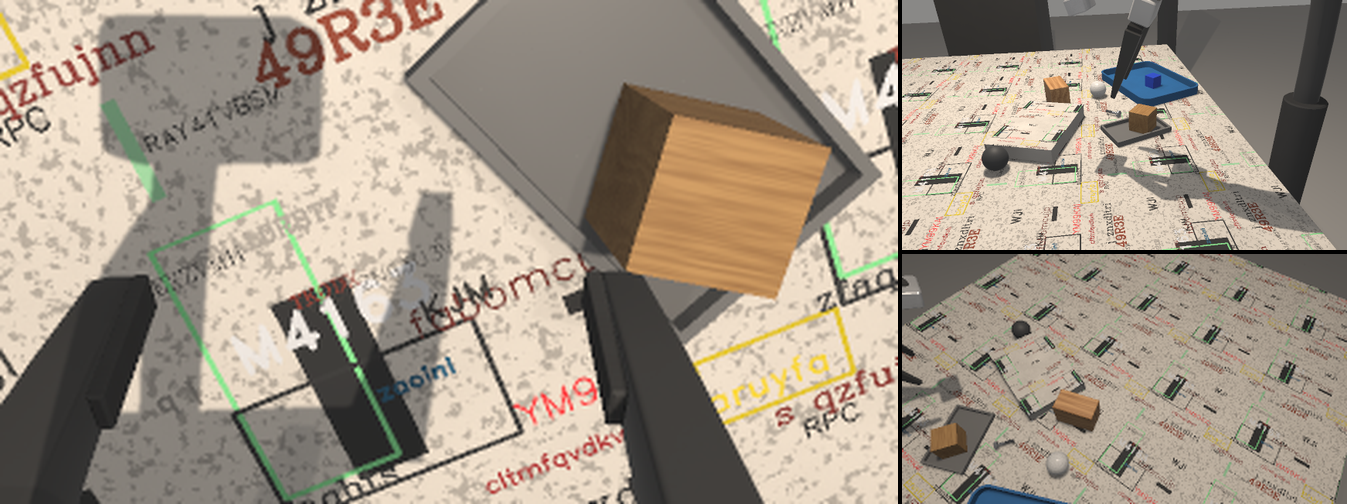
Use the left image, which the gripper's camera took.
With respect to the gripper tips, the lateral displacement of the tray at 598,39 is 57 mm right.
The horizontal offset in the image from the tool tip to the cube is 77 mm right.
